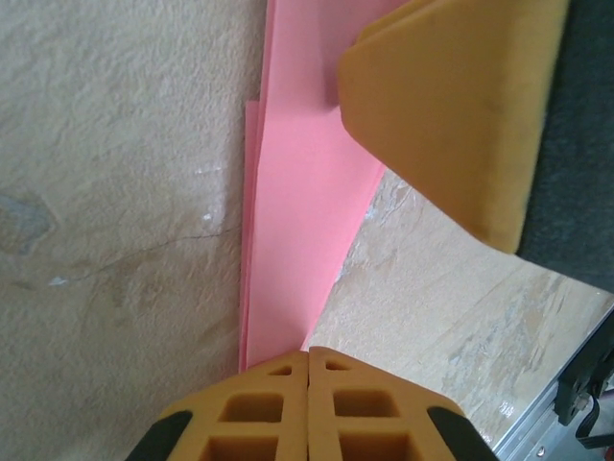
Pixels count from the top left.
Q1. Can you tell me whether the paper at (298, 221) or the surface at (449, 347) is closer to the camera?
[A] the paper at (298, 221)
[B] the surface at (449, 347)
A1. A

Q2. For this image, determine the depth of the surface at (495, 285).
[A] 322 mm
[B] 158 mm
[C] 226 mm
A2. B

Q3. Need depth of the surface at (200, 205) from the camera.
[A] 155 mm
[B] 71 mm
A3. B

Q4. Is the surface at (544, 351) or the surface at (152, 124) the nearer one?
[A] the surface at (544, 351)
[B] the surface at (152, 124)
A4. B

Q5. How far are the surface at (182, 256) and the paper at (298, 221) from each other?
[A] 25 mm
[B] 11 mm
[C] 5 mm
[D] 54 mm
A5. A

Q6. What is the distance between the camera and the surface at (182, 256)?
[A] 140 mm
[B] 272 mm
[C] 72 mm
A6. C

Q7. How far is it from the surface at (449, 347) over to the surface at (49, 301)?
[A] 282 mm
[B] 142 mm
[C] 558 mm
[D] 1105 mm
A7. B

